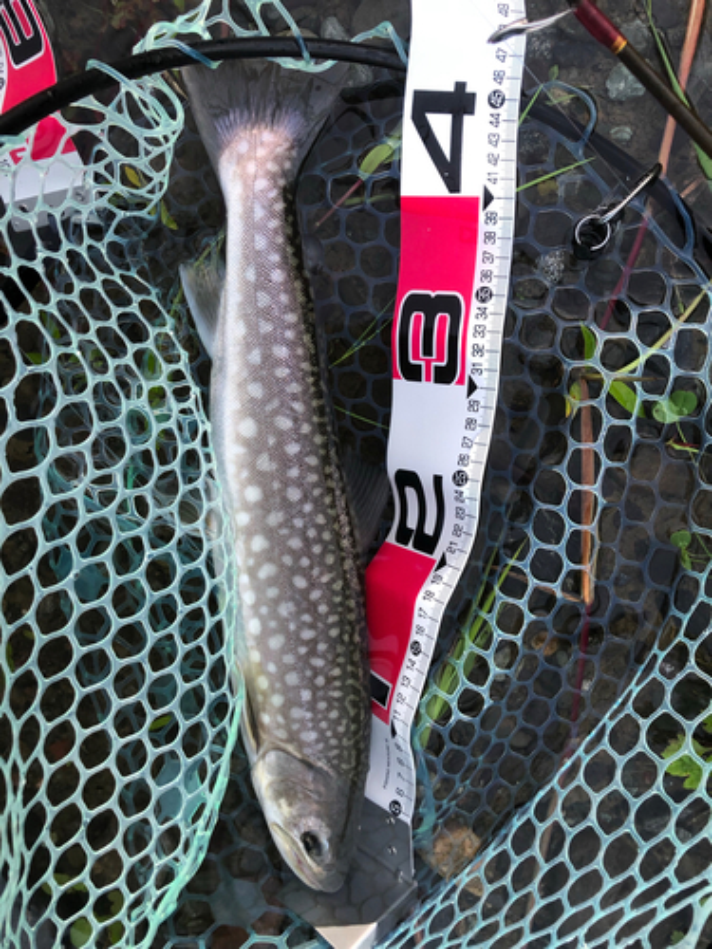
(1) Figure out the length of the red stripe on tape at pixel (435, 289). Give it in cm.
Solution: Roughly 9.9cm
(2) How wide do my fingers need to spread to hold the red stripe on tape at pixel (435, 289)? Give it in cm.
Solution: Roughly 3.8cm
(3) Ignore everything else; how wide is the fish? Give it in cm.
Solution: Roughly 9.0cm
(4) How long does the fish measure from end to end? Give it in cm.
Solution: Roughly 44.7cm
